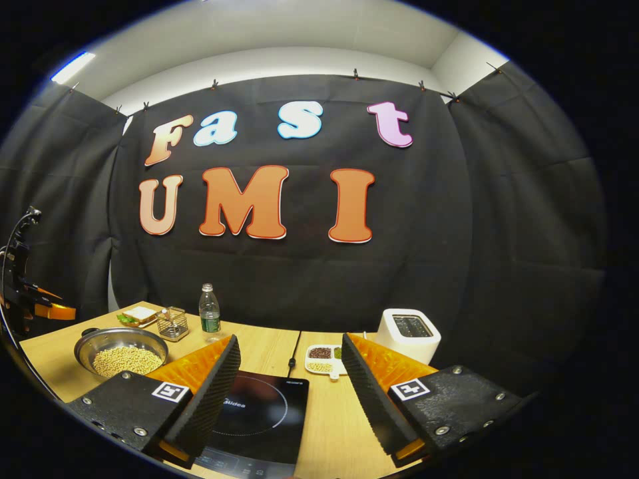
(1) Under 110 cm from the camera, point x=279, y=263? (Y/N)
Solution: Y.
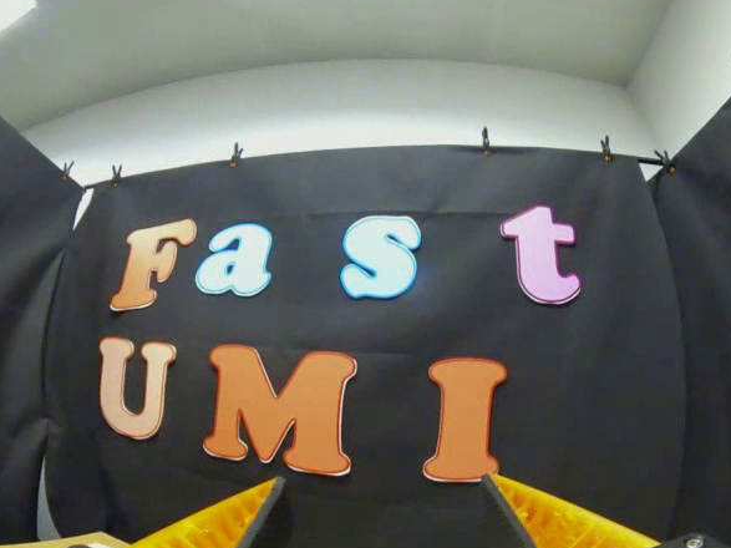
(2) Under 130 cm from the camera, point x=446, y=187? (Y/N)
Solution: Y.
